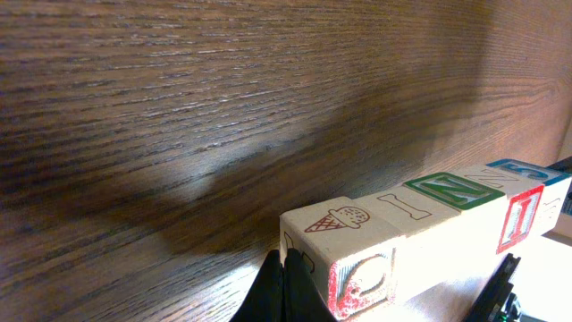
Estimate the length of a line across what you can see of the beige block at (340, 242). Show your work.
Real size ≈ 4.1 cm
Endpoints: (310, 206), (390, 301)
Apparent size = √((390 − 310)² + (301 − 206)²) = 124 px
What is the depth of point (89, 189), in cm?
6.2
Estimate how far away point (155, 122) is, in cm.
6.8
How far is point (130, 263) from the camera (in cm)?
7.2
